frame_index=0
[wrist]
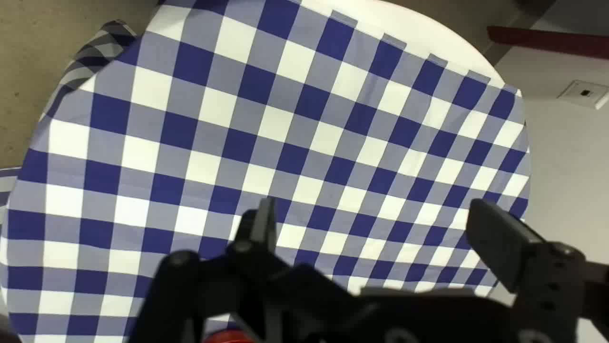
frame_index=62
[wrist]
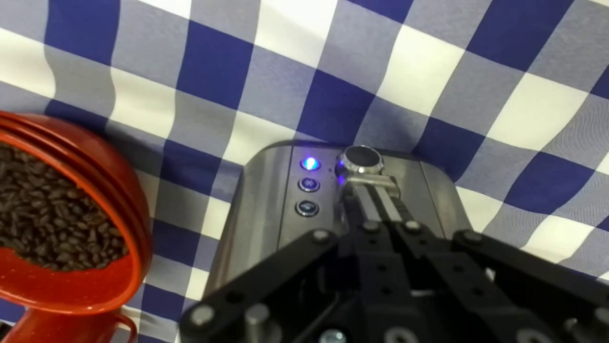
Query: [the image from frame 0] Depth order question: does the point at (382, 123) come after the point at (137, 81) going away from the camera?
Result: yes
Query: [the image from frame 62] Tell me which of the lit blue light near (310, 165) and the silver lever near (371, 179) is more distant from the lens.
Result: the lit blue light
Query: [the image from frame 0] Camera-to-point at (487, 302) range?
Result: 3.7 inches
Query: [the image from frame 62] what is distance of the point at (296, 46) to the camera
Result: 8.5 inches
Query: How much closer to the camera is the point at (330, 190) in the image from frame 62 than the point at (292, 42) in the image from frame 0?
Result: 9.8 inches
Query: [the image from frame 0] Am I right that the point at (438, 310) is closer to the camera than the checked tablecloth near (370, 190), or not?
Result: yes
